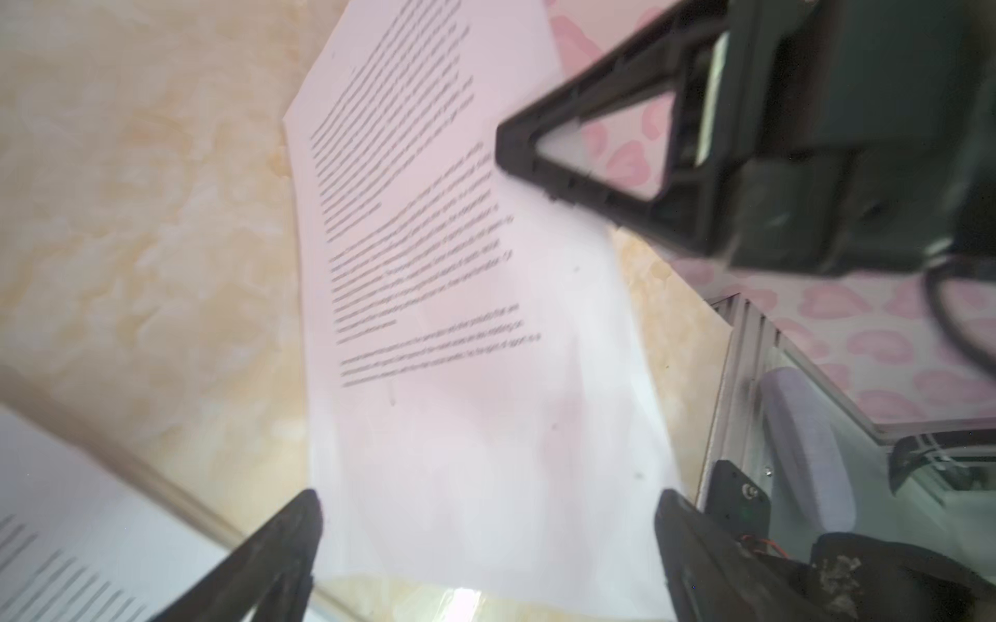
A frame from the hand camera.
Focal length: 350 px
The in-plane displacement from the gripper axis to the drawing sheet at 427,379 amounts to 1.1in left and 0.9in down.
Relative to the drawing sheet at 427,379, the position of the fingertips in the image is lower.
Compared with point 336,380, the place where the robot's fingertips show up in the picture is lower.
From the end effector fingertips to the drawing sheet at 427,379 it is 3.7in.
